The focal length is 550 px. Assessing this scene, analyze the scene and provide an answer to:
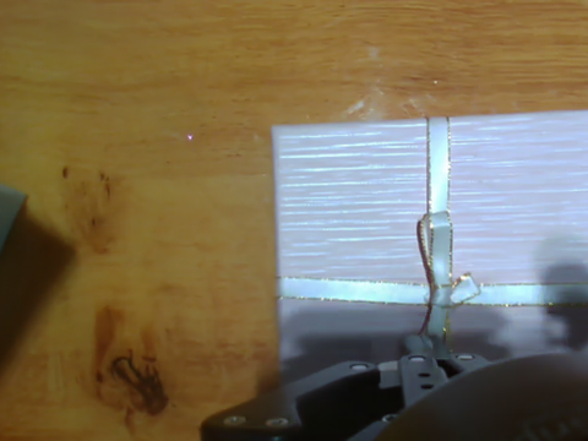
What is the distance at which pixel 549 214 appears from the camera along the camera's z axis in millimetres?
232

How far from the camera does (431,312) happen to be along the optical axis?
23.4cm

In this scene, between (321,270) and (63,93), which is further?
(63,93)

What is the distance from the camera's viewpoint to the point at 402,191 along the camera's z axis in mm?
238

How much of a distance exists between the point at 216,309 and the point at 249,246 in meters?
0.04

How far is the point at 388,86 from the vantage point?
27.4 centimetres

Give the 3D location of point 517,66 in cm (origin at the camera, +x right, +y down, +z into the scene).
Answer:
(11.0, -7.6, 26.9)

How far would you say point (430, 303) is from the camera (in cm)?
23.4

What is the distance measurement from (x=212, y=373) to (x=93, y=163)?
0.12 metres

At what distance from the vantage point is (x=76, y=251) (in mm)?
285

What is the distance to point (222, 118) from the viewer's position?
28.1 cm

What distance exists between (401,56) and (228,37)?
3.44 inches

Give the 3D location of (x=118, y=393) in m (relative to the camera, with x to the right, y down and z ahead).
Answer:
(-0.087, 0.086, 0.280)

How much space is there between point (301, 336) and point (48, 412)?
0.457ft

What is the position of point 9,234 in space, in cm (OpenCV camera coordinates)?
(-14.3, 0.7, 28.8)

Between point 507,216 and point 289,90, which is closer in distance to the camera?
point 507,216

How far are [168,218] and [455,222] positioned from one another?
14.0 centimetres

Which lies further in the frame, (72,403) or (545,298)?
(72,403)

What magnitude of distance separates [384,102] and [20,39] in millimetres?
188

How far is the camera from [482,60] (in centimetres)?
27.0

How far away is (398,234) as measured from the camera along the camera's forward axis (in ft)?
0.78
